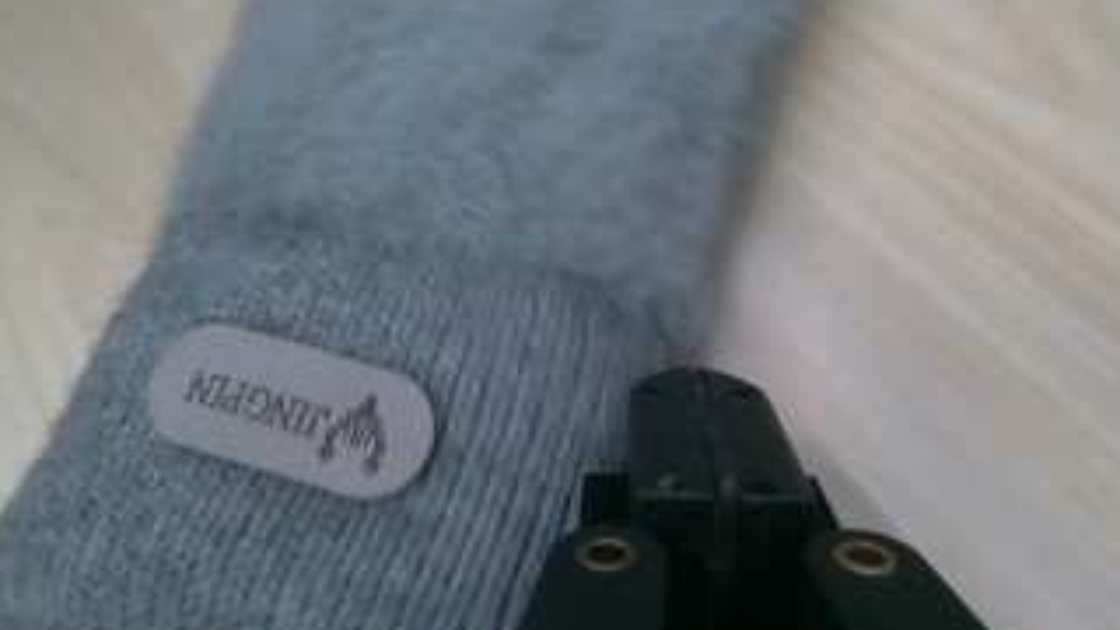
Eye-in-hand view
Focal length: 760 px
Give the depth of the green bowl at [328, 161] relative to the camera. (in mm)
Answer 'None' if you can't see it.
None

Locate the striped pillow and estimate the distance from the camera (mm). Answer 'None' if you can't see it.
None

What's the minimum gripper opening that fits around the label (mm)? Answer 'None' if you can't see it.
17

